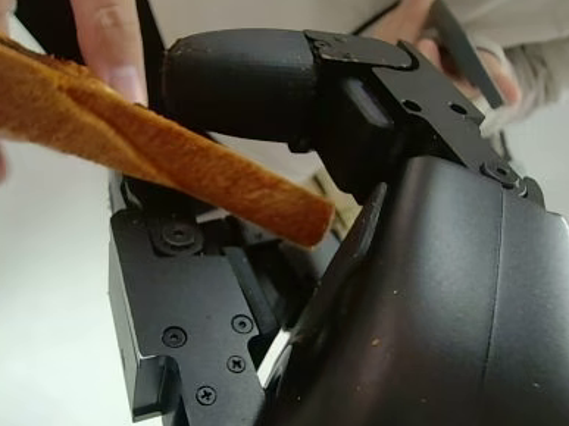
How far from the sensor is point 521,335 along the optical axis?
6.2 centimetres

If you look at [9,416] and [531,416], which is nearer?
[531,416]

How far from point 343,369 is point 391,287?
1.4 centimetres

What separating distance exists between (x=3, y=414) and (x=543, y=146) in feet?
11.472

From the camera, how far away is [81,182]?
40.8 cm

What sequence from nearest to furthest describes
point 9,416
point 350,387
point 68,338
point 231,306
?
point 350,387
point 231,306
point 9,416
point 68,338

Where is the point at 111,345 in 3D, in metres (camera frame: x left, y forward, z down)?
(0.145, 0.355, 0.111)

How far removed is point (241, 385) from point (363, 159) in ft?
0.181

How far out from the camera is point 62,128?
0.082 meters

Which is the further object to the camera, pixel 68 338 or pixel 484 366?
pixel 68 338

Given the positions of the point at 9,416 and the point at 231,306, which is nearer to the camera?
the point at 231,306

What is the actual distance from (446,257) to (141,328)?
0.159 ft

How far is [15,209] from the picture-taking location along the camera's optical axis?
1.080ft

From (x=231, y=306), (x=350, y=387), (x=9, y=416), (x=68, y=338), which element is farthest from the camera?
(x=68, y=338)

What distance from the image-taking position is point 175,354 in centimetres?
6.7

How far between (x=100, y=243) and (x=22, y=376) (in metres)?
0.145

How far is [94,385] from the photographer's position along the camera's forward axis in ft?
1.062

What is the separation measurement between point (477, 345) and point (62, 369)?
0.322 m

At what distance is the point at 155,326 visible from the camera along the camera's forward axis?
0.069 m

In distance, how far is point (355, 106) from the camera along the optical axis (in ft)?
0.323

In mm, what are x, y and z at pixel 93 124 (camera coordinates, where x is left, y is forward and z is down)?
(35, 82, -16)

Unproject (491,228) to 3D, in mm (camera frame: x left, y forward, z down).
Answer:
(-34, 73, 3)

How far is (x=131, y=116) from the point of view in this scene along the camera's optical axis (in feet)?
0.268
